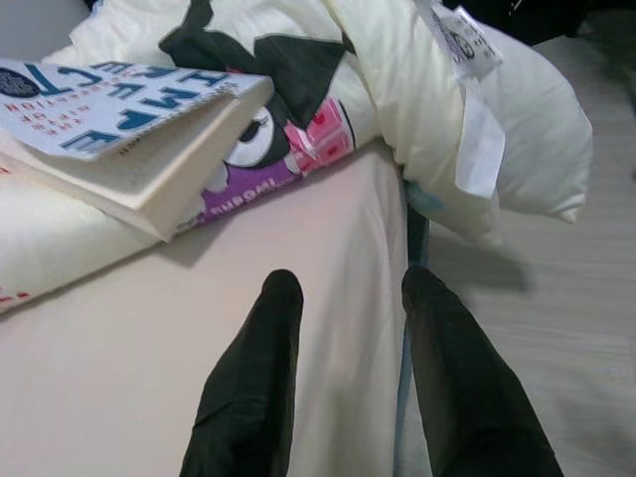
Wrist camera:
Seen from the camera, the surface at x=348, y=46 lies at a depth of 11.0 in.
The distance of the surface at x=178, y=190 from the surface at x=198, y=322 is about 3.3 in.
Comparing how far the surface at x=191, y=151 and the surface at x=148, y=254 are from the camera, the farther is the surface at x=148, y=254.
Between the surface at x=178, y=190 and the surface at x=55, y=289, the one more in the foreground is the surface at x=178, y=190.
